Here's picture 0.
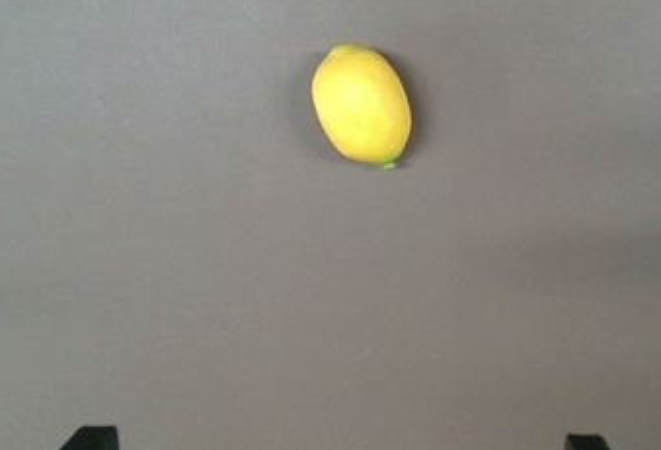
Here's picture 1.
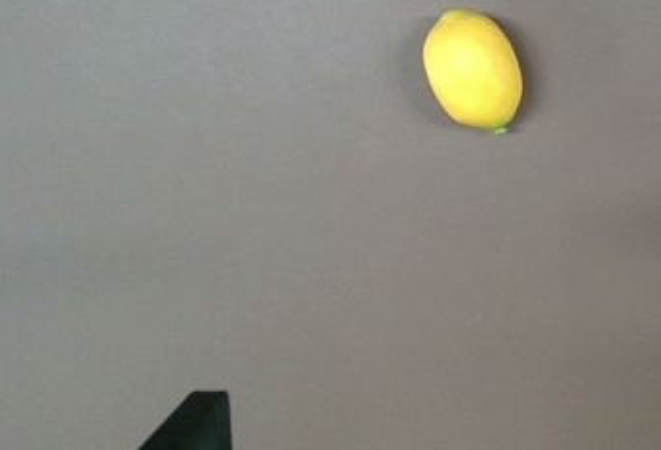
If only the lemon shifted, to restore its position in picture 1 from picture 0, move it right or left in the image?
right
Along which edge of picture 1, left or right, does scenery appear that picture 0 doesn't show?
left
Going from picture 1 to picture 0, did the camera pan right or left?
right
